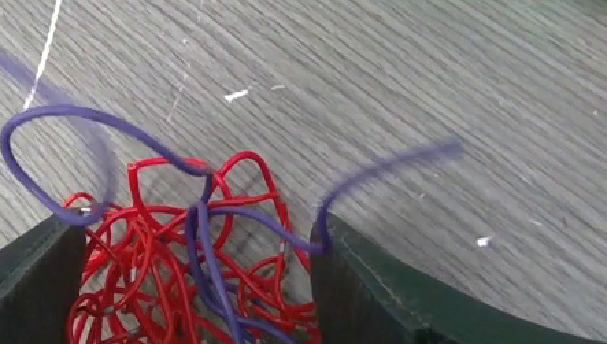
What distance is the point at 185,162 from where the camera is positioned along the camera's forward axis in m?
0.174

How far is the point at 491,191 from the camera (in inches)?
6.48

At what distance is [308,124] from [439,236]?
47 millimetres

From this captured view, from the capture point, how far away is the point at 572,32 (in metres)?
0.173

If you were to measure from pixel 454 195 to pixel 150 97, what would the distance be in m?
0.093

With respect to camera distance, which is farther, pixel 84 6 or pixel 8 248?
pixel 84 6

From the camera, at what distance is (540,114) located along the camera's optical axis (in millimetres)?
168

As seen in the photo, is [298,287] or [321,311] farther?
[298,287]

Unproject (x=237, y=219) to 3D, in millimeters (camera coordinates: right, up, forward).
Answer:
(-19, -14, 168)

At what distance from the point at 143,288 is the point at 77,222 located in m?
0.032

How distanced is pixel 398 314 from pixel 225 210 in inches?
3.41

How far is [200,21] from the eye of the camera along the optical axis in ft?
0.609

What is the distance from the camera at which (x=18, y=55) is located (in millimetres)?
190

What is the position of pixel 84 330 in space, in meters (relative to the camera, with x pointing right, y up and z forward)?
(-0.061, -0.044, 0.158)

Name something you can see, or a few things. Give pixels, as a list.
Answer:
- red cable wad (160, 324)

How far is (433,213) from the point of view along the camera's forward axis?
164 millimetres

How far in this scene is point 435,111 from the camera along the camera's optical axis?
0.171m

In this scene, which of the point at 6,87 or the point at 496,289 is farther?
the point at 6,87
